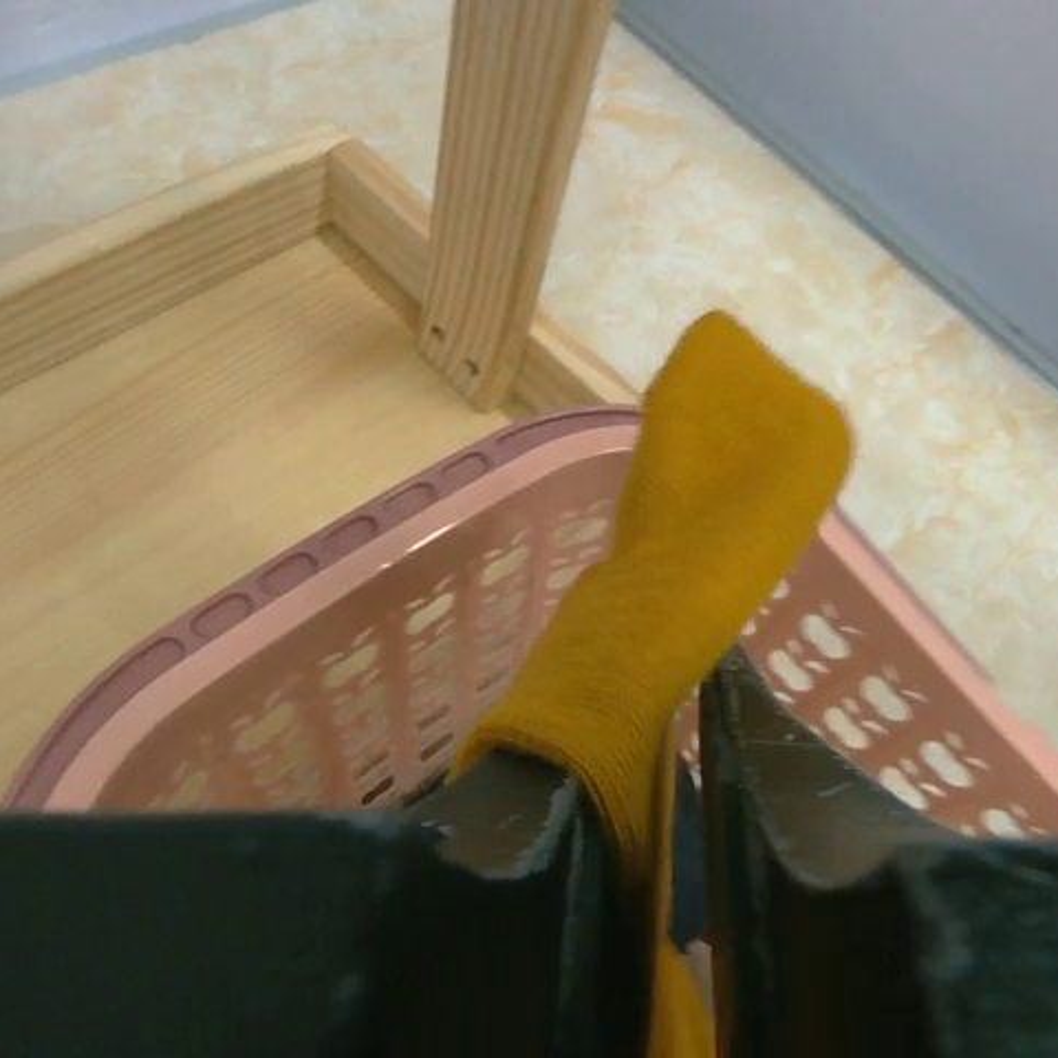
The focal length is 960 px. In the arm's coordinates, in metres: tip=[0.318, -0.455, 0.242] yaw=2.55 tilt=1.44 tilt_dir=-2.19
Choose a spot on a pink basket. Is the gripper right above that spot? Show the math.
Pink basket: pixel (296, 699)
Where the gripper would land: (665, 653)
Error right in the image ≈ -0.065 m
Error up in the image ≈ 0.016 m (measured parallel to the ground, though from here the point appears below the landing spot)
Image right, in the arm's axes = (cos(yaw), sin(yaw)) = (cos(2.55), sin(2.55)) = (-0.830, 0.558)
Image up, in the arm's axes = (-sin(yaw), cos(yaw)) = (-0.558, -0.830)
Move = error right × image right + error up × image up = -0.065 × (-0.830, 0.558) + 0.016 × (-0.558, -0.830) = (0.045, -0.050) m
Target = tip + move = (0.318, -0.455) + (0.045, -0.050) = (0.363, -0.505) m
Distance to move = √(0.045² + (-0.050)²) = 0.067 m
Lined up (within 0.02 m)? 0.067 ≥ 0.02, so no
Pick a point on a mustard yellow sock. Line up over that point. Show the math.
Mustard yellow sock: pixel (743, 441)
Where the gripper would land: (665, 653)
Error right in the image ≈ 0.005 m
Error up in the image ≈ 0.021 m
Image right, in the arm's axes = (cos(yaw), sin(yaw)) = (cos(2.55), sin(2.55)) = (-0.830, 0.558)
Image up, in the arm's axes = (-sin(yaw), cos(yaw)) = (-0.558, -0.830)
Move = error right × image right + error up × image up = 0.005 × (-0.830, 0.558) + 0.021 × (-0.558, -0.830) = (-0.016, -0.015) m
Target = tip + move = (0.318, -0.455) + (-0.016, -0.015) = (0.302, -0.470) m
Distance to move = √((-0.016)² + (-0.015)²) = 0.022 m
Lined up to begin with (within 0.02 m)? 0.022 ≥ 0.02, so no
